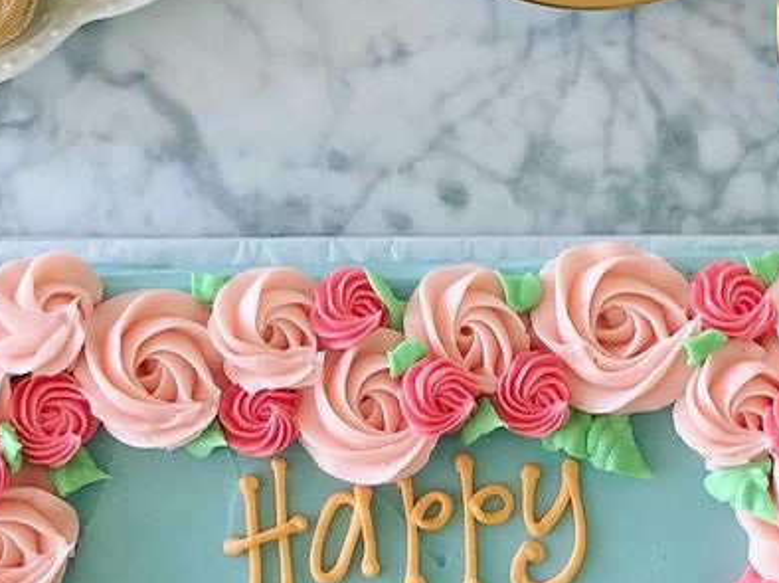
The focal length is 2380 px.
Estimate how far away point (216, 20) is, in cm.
84.6
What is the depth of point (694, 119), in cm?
84.7
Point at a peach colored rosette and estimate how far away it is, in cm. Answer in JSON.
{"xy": [615, 327], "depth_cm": 76.5}
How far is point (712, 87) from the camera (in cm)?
84.8
